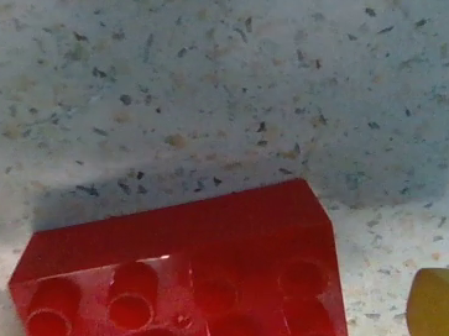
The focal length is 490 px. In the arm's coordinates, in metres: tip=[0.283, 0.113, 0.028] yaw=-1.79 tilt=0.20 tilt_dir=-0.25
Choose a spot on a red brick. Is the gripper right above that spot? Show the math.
Red brick: pixel (183, 304)
Spot straight below the gripper: (173, 293)
Error right in the picture ≈ 0.002 m
Error up in the picture ≈ -0.003 m
Picture right, in the arm's axes = (cos(yaw), sin(yaw)) = (cos(-1.79), sin(-1.79)) = (-0.217, -0.976)
Picture up, in the arm's axes = (-sin(yaw), cos(yaw)) = (0.976, -0.217)
Move = error right × picture right + error up × picture up = 0.002 × (-0.217, -0.976) + (-0.003) × (0.976, -0.217) = (-0.003, -0.001) m
Target = tip + move = (0.283, 0.113) + (-0.003, -0.001) = (0.280, 0.112) m
Distance to move = √((-0.003)² + (-0.001)²) = 0.003 m
Lined up (within 0.02 m)? 0.003 < 0.02, so yes
